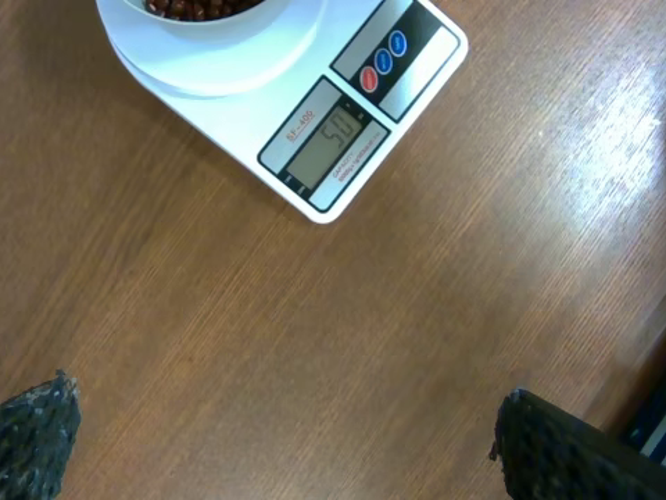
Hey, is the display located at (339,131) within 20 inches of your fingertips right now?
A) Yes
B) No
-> A)
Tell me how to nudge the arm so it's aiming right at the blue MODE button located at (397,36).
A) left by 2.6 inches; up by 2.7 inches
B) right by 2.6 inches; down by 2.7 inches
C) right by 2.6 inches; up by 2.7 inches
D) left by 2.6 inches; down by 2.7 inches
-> C)
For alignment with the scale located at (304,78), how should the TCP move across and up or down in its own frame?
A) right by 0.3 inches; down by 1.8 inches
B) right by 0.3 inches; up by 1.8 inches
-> B)
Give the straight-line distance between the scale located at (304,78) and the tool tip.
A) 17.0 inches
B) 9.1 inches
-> B)
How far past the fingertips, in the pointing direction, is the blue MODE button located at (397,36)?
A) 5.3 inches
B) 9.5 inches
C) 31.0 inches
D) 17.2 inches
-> B)
